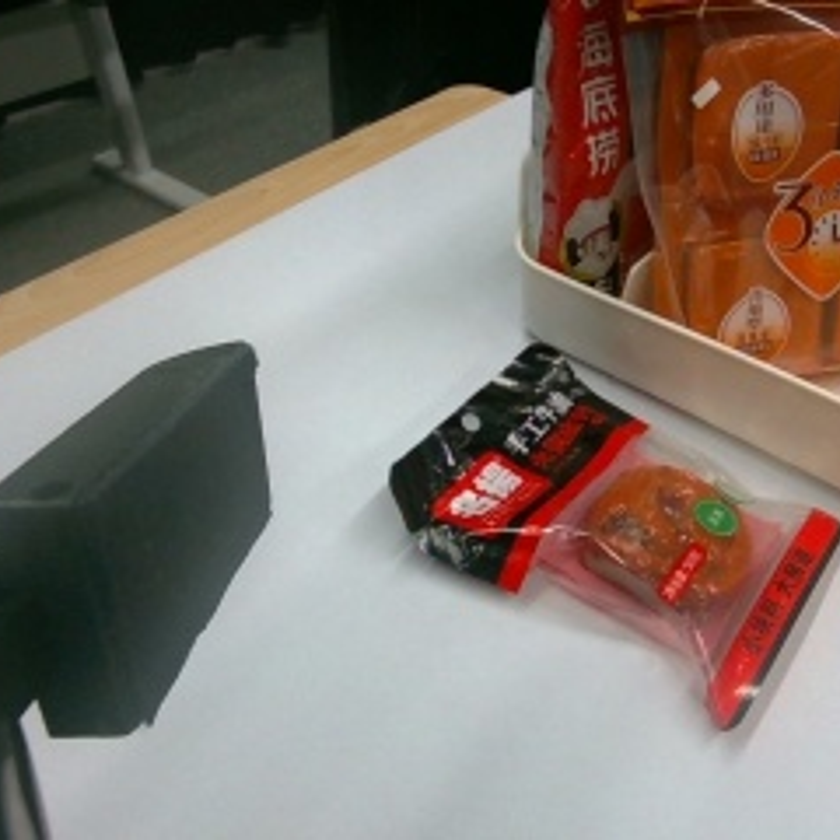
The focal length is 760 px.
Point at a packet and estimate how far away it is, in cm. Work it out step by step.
Position in the image: (544, 488)
Edge pixels: (445, 424), (796, 635)
Size in the image = √((796 − 445)² + (635 − 424)²) = 410 px
Physical size ≈ 15.3 cm
Distance = focal length × physical size ÷ size in the image = 760 × 15.3 ÷ 410 = 28.4 cm
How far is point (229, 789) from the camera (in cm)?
22.3
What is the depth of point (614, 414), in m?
0.34
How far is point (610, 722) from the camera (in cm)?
24.6
